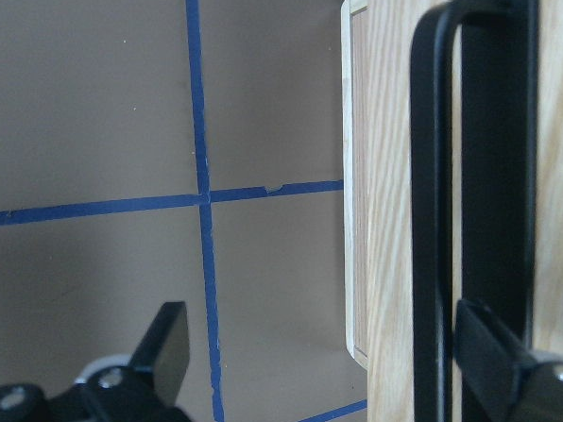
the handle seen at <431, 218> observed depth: 13.6 cm
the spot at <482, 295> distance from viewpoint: 14.9 cm
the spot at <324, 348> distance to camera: 44.3 cm
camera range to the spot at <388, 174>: 21.2 cm
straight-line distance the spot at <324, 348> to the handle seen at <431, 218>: 33.6 cm
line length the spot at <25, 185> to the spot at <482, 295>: 30.8 cm
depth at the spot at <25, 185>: 31.9 cm
